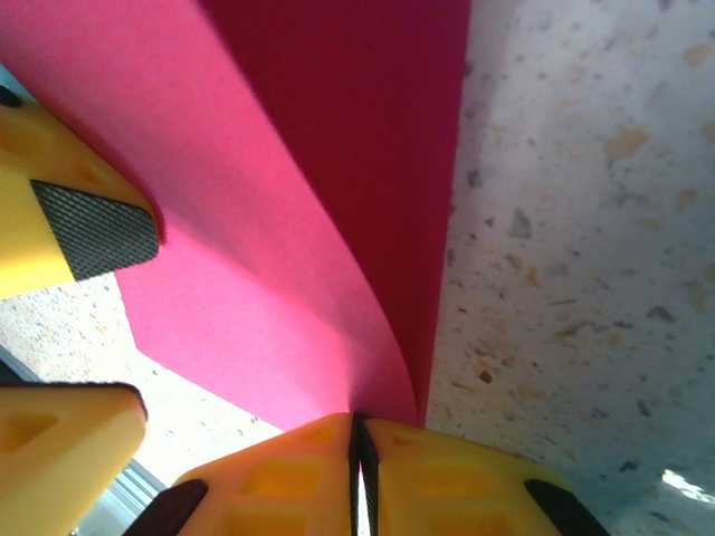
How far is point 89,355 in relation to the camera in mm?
181

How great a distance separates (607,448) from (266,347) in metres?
0.066

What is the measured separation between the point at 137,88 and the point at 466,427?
0.082 meters

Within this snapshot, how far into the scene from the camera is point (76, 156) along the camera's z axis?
8.9 cm

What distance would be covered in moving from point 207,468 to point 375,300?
36 mm

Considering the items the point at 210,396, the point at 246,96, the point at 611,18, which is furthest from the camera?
the point at 210,396

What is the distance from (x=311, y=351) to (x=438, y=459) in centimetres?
3.2

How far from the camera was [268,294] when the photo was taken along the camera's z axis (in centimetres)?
8.5

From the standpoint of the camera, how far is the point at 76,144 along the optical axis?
3.58 inches

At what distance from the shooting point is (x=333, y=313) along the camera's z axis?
7.6cm

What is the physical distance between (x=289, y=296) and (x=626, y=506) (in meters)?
0.063

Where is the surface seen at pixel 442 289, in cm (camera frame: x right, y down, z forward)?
(1.2, 0.2, 6.3)

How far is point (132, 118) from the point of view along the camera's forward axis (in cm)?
8.1

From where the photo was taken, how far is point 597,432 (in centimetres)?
6.0

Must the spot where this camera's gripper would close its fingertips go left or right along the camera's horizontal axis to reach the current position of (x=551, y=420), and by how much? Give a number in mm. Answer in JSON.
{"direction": "right", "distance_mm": 27}

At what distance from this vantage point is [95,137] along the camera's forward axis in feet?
0.294

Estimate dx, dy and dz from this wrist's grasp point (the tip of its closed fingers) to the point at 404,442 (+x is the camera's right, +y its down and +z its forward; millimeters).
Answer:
(6, -6, -19)

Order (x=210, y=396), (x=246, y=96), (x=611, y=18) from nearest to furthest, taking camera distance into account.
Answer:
(x=611, y=18) < (x=246, y=96) < (x=210, y=396)

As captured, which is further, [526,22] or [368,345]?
[368,345]

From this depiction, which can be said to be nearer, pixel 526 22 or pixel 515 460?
pixel 526 22

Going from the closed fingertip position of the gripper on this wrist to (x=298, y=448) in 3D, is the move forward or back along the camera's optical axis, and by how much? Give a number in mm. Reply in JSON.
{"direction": "back", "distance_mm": 21}

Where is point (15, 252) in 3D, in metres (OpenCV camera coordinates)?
(-0.071, -0.004, 0.089)

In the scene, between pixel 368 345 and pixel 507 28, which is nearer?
pixel 507 28

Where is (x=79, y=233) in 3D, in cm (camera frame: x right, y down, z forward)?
(-5.9, -0.8, 9.1)

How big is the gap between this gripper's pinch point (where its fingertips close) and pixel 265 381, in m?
0.028

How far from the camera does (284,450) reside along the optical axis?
0.071 m
